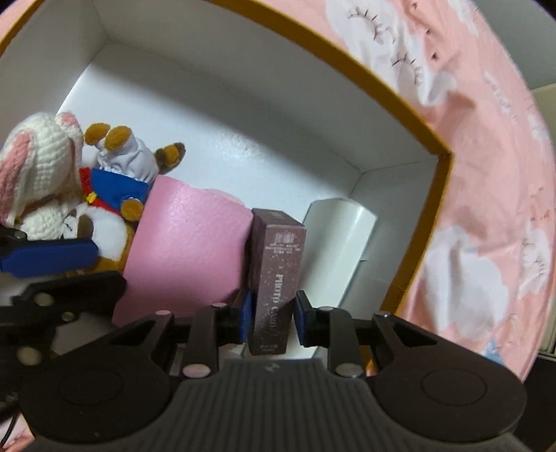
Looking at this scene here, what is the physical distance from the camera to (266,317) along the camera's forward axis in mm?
127

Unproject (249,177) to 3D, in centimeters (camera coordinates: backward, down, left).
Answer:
(-19.0, -4.5, 2.4)

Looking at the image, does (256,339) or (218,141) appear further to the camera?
(218,141)

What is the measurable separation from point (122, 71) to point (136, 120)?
5.5 cm

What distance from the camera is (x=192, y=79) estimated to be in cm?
17.4

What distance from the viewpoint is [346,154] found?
199mm

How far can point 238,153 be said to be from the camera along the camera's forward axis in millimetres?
187

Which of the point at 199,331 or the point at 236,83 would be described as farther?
the point at 236,83

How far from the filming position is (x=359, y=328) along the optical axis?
87 mm

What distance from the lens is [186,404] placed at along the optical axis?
42 mm

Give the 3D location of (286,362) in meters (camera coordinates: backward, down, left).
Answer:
(-0.061, 0.032, -0.001)

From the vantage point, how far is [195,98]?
0.18 m

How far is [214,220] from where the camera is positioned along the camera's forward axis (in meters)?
0.15

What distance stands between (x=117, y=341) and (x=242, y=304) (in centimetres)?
5.7

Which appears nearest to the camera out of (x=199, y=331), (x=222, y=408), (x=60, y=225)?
(x=222, y=408)

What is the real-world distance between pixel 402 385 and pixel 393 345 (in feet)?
0.06

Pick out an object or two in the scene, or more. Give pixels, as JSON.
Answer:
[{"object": "white rounded case", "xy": [334, 250]}]

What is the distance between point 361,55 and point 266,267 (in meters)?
0.21
